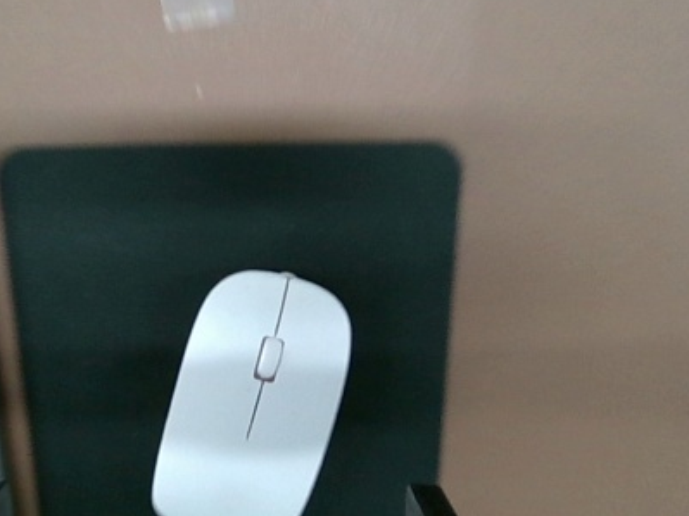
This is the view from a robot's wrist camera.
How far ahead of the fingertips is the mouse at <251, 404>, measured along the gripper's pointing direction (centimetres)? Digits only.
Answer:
8.4
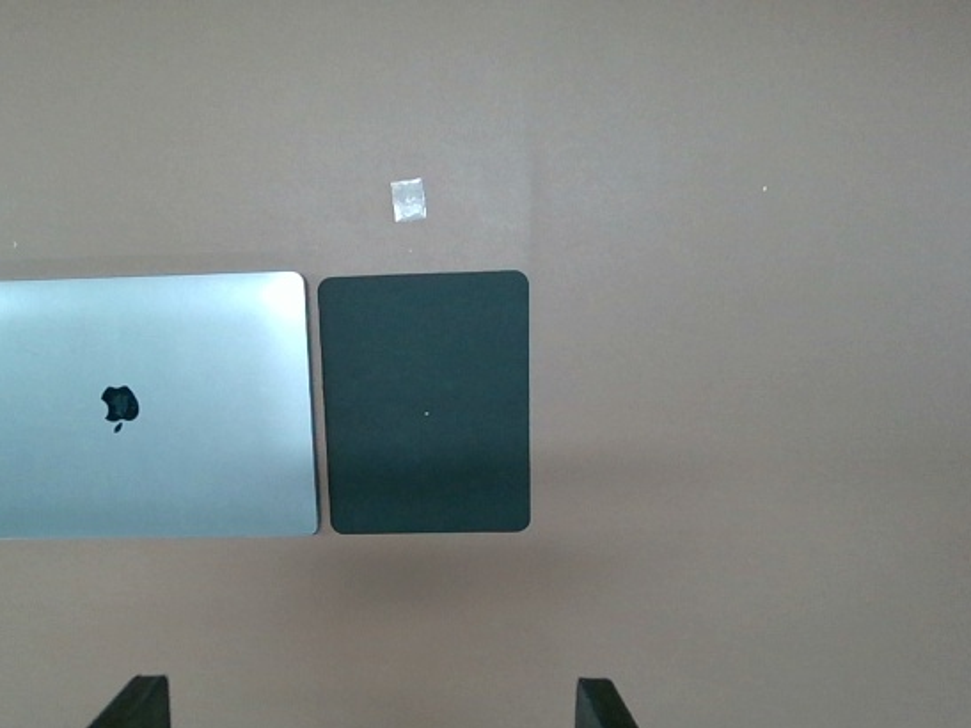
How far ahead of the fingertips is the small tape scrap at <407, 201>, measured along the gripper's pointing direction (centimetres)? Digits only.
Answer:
37.3
